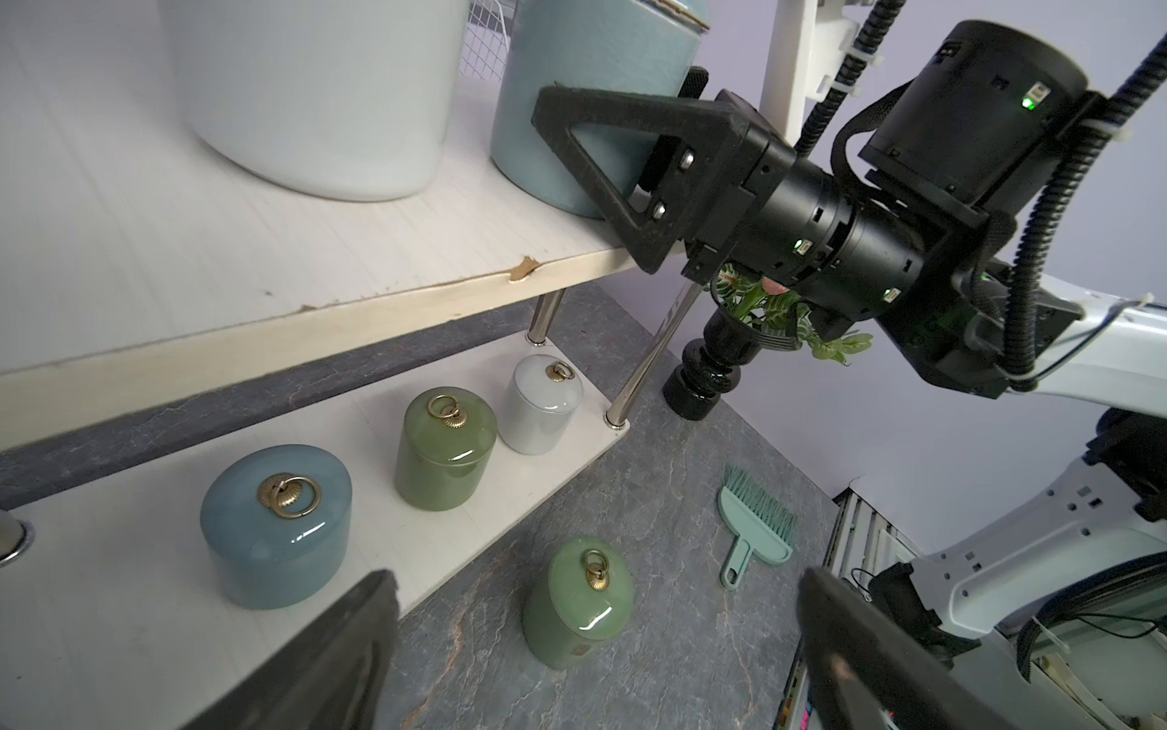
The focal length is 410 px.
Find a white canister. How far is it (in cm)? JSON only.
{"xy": [544, 393], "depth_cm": 39.6}
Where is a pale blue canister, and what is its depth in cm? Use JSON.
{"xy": [277, 505], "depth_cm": 23.9}
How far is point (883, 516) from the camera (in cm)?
73.5
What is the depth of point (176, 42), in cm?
10.4
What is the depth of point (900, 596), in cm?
42.4
